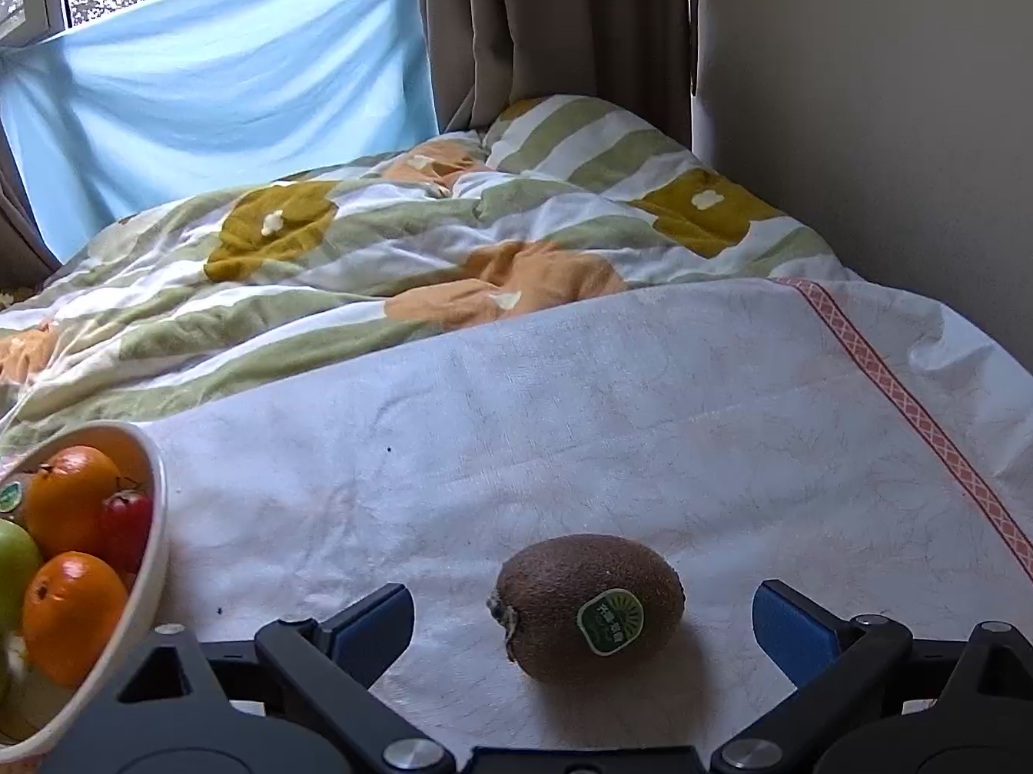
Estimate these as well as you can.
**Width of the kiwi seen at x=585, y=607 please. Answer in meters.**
~0.060 m

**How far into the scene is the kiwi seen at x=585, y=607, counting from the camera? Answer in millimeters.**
~168 mm

